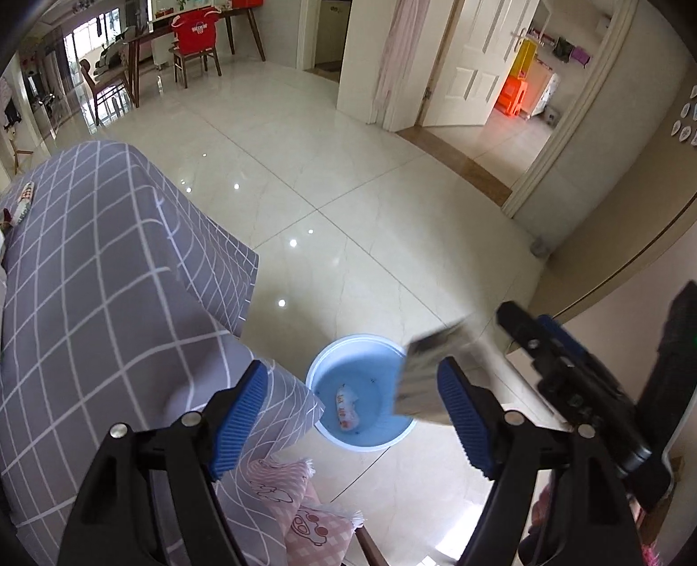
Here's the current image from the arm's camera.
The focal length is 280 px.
How much further away from here is the spot at pixel <535, 141> than the spot at pixel <189, 195>? Give it in m. Round it.
1.06
How much further away from here is the spot at pixel <503, 294> than the spot at pixel <214, 351>? Give it in m. Round it.
0.88
How much further away from here is the spot at pixel <455, 100> than the spot at pixel <385, 72>? Give it in m. Round it.
0.35
camera to the spot at pixel <227, 109> distance pls
Give it in m. Round it.
1.53
